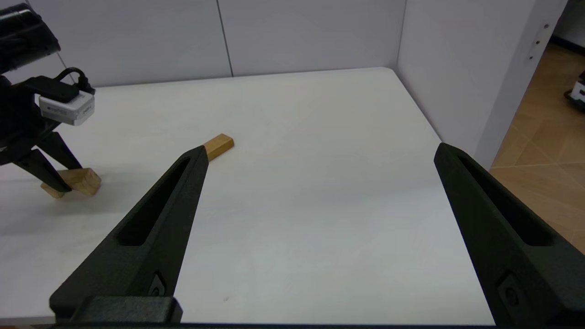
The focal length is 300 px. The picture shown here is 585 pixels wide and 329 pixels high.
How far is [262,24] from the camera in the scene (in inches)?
23.84

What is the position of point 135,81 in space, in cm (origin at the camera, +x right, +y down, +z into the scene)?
(-36.5, -19.6, 67.6)

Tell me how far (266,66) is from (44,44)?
41.6 cm

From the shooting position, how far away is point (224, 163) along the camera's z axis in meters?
0.447

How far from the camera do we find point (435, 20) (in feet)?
1.536

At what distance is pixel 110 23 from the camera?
1.957 feet

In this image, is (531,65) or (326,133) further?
(326,133)

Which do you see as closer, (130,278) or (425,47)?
(130,278)

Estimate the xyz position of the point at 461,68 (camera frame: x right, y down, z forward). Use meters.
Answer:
(0.230, -0.134, 0.399)

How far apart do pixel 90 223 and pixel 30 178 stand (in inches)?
7.05

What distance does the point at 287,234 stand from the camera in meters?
0.338

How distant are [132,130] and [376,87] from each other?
19.10 inches

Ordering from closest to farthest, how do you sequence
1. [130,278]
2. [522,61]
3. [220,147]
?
[130,278] → [522,61] → [220,147]

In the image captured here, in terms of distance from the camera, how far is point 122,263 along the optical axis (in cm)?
7.0

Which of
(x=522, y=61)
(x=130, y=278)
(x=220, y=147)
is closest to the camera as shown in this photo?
(x=130, y=278)

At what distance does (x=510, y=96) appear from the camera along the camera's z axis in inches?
12.89

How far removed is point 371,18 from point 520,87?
0.367m

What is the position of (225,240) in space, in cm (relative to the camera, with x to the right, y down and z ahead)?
(-7.8, 8.5, 33.7)

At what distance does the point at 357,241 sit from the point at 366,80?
16.61 inches

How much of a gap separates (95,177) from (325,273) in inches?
13.73

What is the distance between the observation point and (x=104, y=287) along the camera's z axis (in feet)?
0.212

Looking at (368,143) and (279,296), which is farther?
(368,143)

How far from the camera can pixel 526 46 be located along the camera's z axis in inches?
11.61
